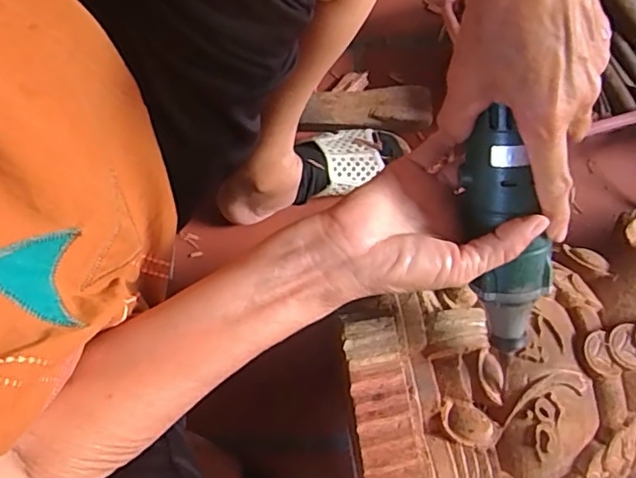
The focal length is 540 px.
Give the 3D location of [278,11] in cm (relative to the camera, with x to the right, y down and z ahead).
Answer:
(-2.6, -14.9, 35.5)

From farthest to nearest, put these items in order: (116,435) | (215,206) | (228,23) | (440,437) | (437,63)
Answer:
(437,63)
(215,206)
(440,437)
(228,23)
(116,435)

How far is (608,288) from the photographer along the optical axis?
0.46m

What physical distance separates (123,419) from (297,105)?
31.0 cm

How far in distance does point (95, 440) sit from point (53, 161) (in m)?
0.14

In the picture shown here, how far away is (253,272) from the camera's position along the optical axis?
0.31m

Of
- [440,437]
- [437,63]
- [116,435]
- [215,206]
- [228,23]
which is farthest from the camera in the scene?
[437,63]

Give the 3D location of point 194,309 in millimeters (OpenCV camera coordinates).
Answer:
(-69, 39, 304)

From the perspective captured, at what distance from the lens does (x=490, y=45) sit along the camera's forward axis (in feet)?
0.86

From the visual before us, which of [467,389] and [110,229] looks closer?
[110,229]

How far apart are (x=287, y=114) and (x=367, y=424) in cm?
28.0

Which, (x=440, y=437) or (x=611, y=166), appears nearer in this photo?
(x=440, y=437)

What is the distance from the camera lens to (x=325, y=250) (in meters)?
0.31

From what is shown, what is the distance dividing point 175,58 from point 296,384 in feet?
1.29

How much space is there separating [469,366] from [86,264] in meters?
0.28

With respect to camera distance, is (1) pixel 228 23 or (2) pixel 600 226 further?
(2) pixel 600 226

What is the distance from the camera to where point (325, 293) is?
0.31 meters

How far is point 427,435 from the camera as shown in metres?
0.40

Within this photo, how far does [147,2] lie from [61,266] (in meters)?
0.18

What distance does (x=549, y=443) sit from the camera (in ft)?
1.30

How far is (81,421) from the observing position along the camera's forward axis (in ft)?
0.93

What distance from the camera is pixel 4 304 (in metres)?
0.25

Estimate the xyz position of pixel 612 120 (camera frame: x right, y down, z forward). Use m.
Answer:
(0.332, -0.133, 0.614)
